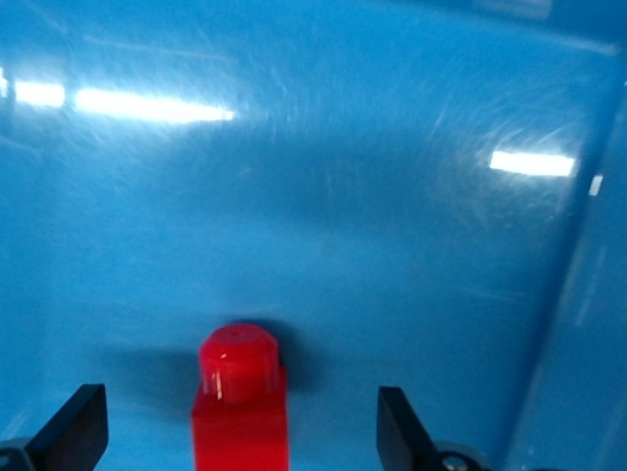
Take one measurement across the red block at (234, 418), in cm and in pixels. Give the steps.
Actual size ~ 3.0 cm
Endpoints: (191, 420), (286, 416)
Size in pixels = sqrt((286 - 191)**2 + (420 - 416)**2) = 95 px
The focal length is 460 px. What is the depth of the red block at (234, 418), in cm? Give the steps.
Depth = focal length * actual size / size in pixels = 460 * 3.0 / 95 = 14.5 cm
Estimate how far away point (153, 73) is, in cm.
15.9
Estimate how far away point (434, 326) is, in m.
0.175
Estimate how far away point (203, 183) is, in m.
0.165
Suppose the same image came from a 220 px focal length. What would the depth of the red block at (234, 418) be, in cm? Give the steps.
Depth = focal length * actual size / size in pixels = 220 * 3.0 / 95 = 6.9 cm
